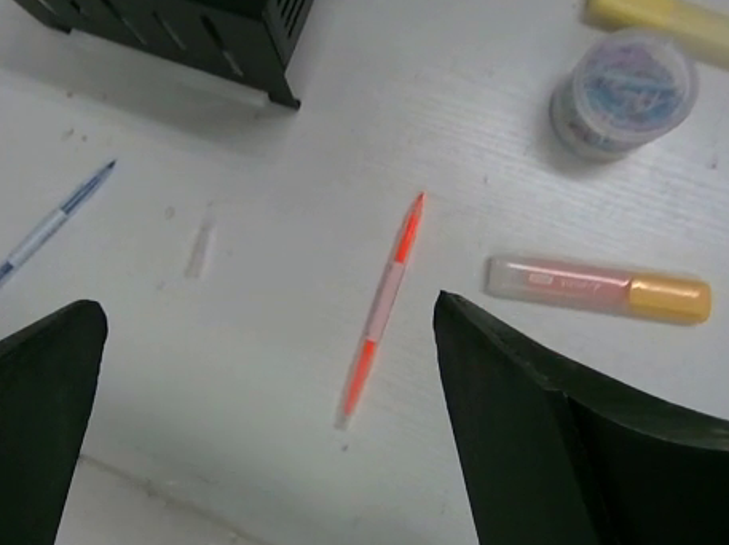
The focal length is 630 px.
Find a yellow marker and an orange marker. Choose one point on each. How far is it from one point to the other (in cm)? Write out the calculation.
Yellow marker: at (688, 29), depth ≈ 35.4 cm
Orange marker: at (598, 289), depth ≈ 35.3 cm
Difference in the image plane ≈ 15.7 cm
Depth difference = 35.4 - 35.3 = 0.1 cm
Total distance = sqrt(difference in the image plane^2 + depth difference^2) = sqrt(15.7^2 + 0.1^2) = 15.7 cm
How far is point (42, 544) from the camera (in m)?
0.111
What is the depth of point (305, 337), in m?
0.380
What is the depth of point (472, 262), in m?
0.371
